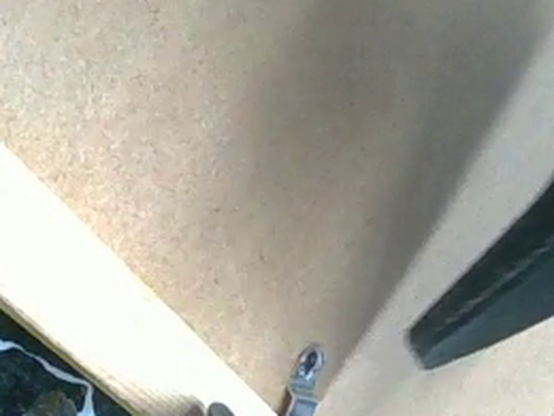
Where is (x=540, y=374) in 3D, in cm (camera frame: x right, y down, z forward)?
(6.6, 4.2, 24.0)

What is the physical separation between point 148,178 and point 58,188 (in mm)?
15

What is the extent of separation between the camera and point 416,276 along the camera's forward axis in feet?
0.629

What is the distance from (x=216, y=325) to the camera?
0.157 meters

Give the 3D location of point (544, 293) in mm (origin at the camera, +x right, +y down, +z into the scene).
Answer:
(43, 14, 157)

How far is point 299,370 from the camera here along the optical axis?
0.175 meters

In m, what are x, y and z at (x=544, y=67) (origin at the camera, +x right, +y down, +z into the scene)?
(0.053, -0.028, 0.200)

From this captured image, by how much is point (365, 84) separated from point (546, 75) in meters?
0.053

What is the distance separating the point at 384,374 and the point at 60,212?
96mm

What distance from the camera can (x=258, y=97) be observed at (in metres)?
0.150

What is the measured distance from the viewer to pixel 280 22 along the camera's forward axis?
0.490 ft

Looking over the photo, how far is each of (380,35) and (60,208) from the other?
70 millimetres

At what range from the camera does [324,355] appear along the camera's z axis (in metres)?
0.180

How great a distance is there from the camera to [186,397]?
0.474 ft

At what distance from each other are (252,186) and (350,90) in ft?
0.082

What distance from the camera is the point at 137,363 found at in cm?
13.5

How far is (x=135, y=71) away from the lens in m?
0.133

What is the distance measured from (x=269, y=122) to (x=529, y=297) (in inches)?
2.01

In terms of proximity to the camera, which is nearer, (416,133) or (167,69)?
(167,69)
